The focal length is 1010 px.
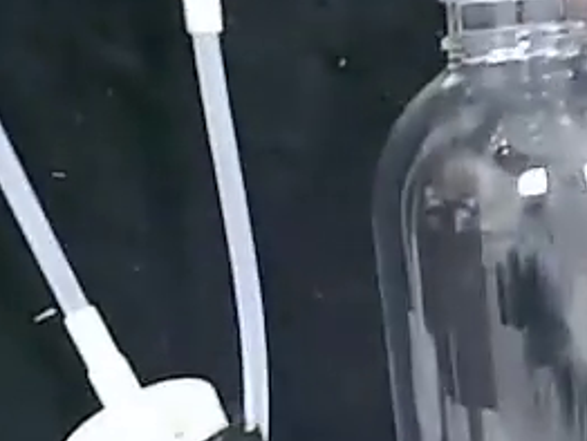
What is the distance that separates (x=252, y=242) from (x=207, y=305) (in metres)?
0.012

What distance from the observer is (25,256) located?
14.5 centimetres

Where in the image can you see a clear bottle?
(541, 357)

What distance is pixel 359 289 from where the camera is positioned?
0.154 meters

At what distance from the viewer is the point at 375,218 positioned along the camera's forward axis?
14.1 cm

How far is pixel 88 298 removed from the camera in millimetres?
147

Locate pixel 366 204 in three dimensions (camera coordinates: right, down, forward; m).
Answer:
(0.011, -0.002, 0.152)

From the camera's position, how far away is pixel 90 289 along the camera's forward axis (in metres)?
0.147

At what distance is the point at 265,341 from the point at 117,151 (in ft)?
0.115

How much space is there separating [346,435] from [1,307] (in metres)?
0.055

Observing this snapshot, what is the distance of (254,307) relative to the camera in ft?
0.485

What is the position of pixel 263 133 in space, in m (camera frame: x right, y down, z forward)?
(-0.004, -0.012, 0.147)

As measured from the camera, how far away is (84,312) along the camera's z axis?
0.147m

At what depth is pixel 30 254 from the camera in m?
0.145
